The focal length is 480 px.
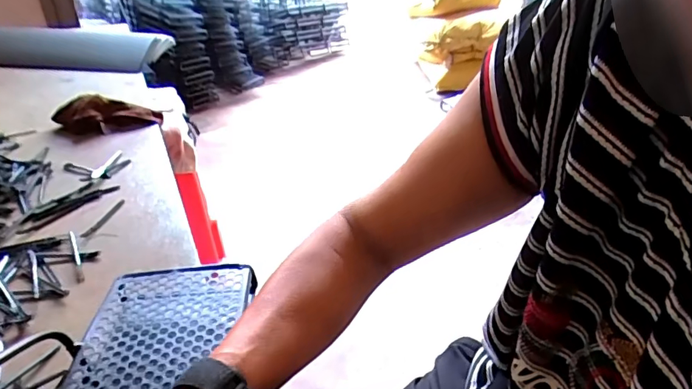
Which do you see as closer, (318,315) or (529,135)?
(529,135)

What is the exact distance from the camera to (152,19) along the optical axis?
5.467 ft

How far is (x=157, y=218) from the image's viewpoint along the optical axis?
698 mm

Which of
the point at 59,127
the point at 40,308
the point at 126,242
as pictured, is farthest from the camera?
the point at 59,127

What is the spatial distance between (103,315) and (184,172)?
732mm

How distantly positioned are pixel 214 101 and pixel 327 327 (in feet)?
5.752

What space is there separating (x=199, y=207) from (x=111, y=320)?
825 mm

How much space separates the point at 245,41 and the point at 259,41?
0.163 metres

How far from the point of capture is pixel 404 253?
0.380m

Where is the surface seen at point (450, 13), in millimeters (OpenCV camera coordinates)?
(521, -899, 2388)

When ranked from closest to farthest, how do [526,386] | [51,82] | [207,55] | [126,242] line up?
[526,386] → [126,242] → [51,82] → [207,55]

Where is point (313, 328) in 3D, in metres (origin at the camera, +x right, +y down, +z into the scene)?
(-0.023, 0.096, 0.344)

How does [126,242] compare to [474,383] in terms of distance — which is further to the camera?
[126,242]

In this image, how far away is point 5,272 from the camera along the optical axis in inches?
23.77

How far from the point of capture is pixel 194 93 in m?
1.888

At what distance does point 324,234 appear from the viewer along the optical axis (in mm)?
371

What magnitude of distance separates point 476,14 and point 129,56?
1.807 metres

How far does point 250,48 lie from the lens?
204.5 cm

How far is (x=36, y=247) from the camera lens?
2.058 feet

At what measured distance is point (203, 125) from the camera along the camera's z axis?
195.0 cm

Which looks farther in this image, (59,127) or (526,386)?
(59,127)

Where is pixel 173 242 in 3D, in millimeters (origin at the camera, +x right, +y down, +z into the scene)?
(-232, 65, 647)

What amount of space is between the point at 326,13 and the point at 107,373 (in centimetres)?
243.8
